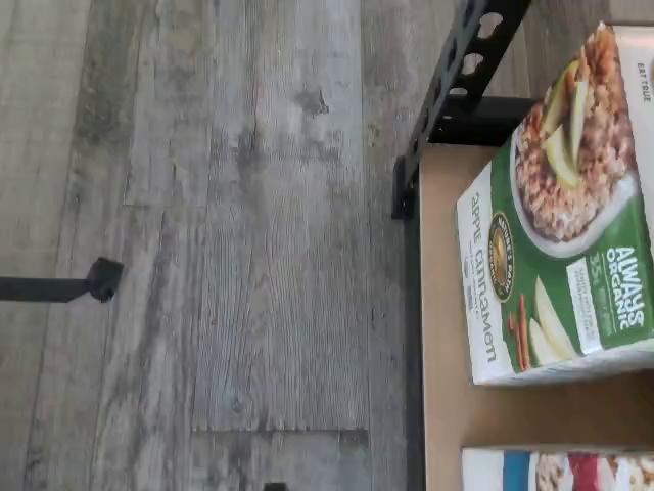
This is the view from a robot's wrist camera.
The camera sees the point at x=427, y=49 at a depth of 52.7 cm.
Seen from the camera, the point at x=76, y=420 lies at a depth of 44.8 cm.
A string stretched from the point at x=79, y=317 to the point at x=311, y=342 would measure 17.4 cm.
The range from the camera to the point at x=229, y=177 is 49.2 cm.
Looking through the camera, the point at x=31, y=124 is about 48.9 cm away.
The direct distance between the point at x=251, y=255 and the point at x=229, y=177 works out to 6.6 cm.
In this image, the depth of the point at x=79, y=317 is roughly 46.3 cm.
